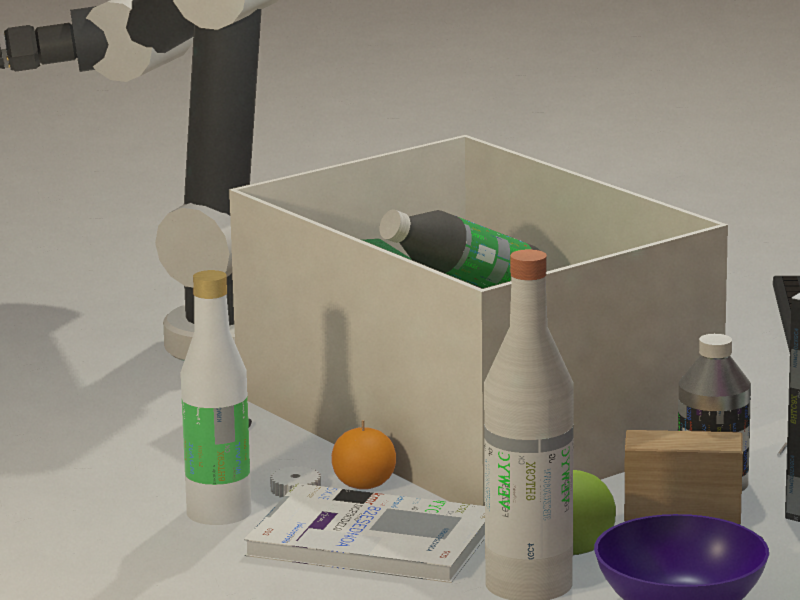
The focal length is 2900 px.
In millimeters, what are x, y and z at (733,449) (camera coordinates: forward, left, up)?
(2615, -301, -135)

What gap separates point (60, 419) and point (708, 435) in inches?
26.48

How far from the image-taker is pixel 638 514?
2640 millimetres

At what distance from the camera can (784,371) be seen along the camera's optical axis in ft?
9.842

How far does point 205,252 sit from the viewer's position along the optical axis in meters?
3.007

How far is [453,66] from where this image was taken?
417.3cm

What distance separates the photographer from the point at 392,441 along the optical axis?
275.0 centimetres

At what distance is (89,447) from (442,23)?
5.629 ft

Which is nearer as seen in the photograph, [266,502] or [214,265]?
[266,502]

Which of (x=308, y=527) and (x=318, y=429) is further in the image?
(x=318, y=429)

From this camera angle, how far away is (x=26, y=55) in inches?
122.01

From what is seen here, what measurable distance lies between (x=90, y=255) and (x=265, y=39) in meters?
1.017

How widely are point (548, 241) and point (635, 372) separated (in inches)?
11.17

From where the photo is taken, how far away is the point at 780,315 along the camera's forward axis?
3150 millimetres

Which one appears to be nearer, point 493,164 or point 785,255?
point 493,164

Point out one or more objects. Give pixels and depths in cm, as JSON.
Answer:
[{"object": "bottle", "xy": [454, 246], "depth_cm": 283.1}, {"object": "bowl", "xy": [681, 558], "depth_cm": 252.4}]

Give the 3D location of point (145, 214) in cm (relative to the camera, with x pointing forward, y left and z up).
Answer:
(353.7, 31.0, 10.4)

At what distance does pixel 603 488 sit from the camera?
256.2cm
